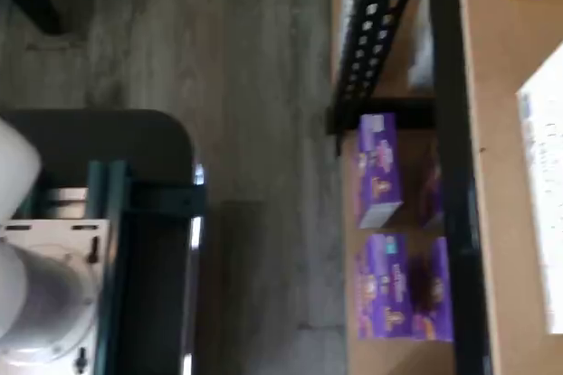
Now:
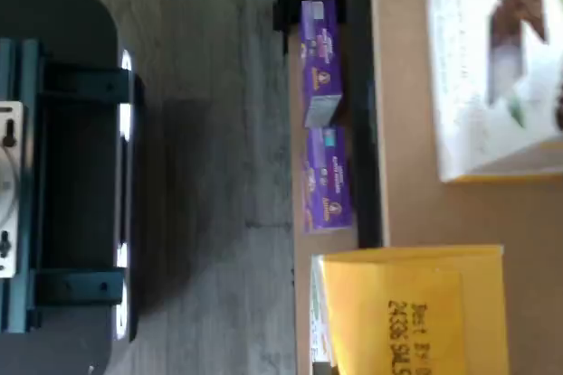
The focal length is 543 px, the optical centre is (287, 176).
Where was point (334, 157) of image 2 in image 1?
[396, 264]
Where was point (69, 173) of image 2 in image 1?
[142, 285]
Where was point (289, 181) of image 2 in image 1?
[343, 283]
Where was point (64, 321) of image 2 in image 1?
out of view
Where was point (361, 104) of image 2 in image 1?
[462, 249]
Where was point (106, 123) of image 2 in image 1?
[178, 234]
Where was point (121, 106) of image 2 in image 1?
[195, 219]
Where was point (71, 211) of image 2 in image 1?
[143, 323]
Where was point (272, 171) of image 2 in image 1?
[326, 273]
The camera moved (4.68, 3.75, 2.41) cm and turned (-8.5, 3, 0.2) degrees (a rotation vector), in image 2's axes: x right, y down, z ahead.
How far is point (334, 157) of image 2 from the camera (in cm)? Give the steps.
Match in image 1: (396, 264)
Lens distortion: small
Corrected for the turn = (396, 264) rotated by (8.5, -3, -0.2) degrees = (366, 182)
Disparity in x = 366 - 334 = 32 px
Pixels from centre = 366 - 287 = 79 px
Depth = (focal length * move right - pixels from centre * move ahead) / disparity = (543 * 4.68 - 79 * 2.41) / 32 = (2541.24 - 190.39) / 32 = 2350.85 / 32 = 73.5 cm
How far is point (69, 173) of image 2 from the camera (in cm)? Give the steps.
Match in image 1: (142, 285)
Lens distortion: small
Corrected for the turn = (142, 285) rotated by (8.5, -3, -0.2) degrees = (114, 205)
Disparity in x = 114 - 69 = 45 px
Pixels from centre = 114 - 287 = -173 px
Depth = (focal length * move right - pixels from centre * move ahead) / disparity = (543 * 4.68 - (-173) * 2.41) / 45 = (2541.24 - (-416.93)) / 45 = 2958.17 / 45 = 65.7 cm
